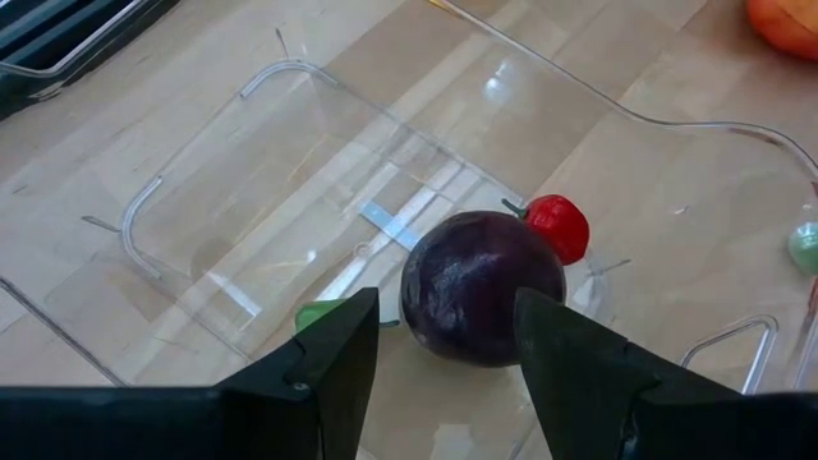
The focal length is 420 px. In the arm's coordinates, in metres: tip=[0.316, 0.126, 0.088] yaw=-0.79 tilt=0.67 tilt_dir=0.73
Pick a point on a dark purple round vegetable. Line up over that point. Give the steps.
Dark purple round vegetable: at (481, 257)
Spot straight below the gripper: (436, 325)
Offset right in the image ≈ 0.016 m
Offset up in the image ≈ 0.023 m
Image right, in the arm's axes = (cos(yaw), sin(yaw)) = (cos(-0.79), sin(-0.79)) = (0.704, -0.710)
Image up, in the arm's axes = (-sin(yaw), cos(yaw)) = (0.710, 0.704)
Move = offset right × image right + offset up × image up = 0.016 × (0.704, -0.710) + 0.023 × (0.710, 0.704) = (0.028, 0.005) m
New position = tip + move = (0.316, 0.126) + (0.028, 0.005) = (0.344, 0.131) m
Distance to move = √(0.028² + 0.005²) = 0.028 m
Lined up before the move (within 0.02 m)? 0.028 ≥ 0.02, so no
